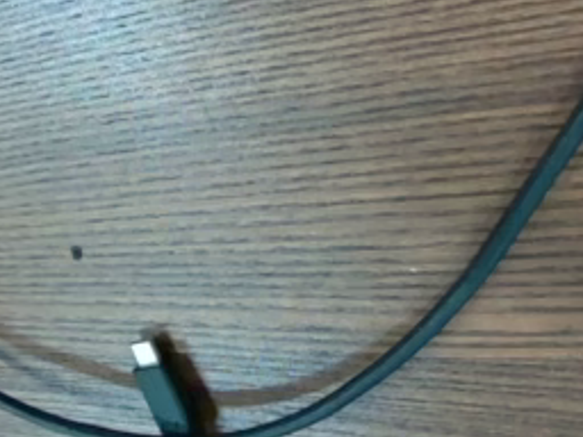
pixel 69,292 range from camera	191 millimeters
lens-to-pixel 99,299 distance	188 millimeters
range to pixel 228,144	160 millimeters
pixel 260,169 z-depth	159 millimeters
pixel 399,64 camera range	142 millimeters
